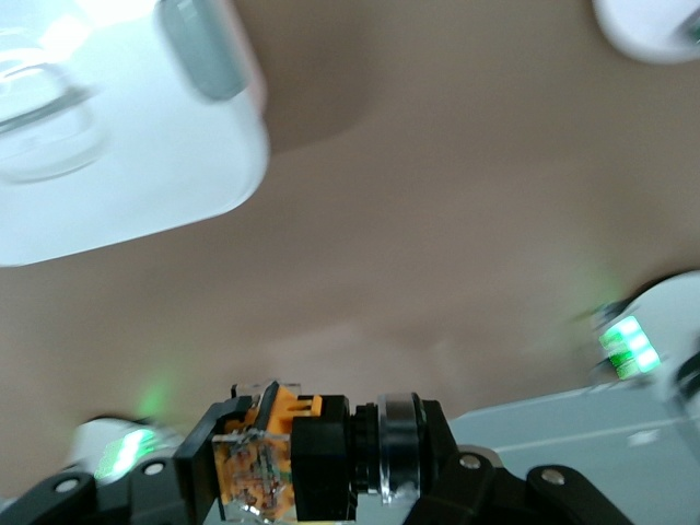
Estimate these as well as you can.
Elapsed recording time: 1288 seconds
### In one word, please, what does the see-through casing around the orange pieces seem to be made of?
Plastic

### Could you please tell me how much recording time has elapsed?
The elapsed recording time is 1288 seconds.

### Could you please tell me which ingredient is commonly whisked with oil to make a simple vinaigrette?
Vinegar

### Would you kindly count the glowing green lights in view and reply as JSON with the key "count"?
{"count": 2}

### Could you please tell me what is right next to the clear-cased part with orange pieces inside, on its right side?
A black cylindrical part with a shiny metallic ring is next to it, on the right.

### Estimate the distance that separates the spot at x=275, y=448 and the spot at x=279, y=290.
498 mm.

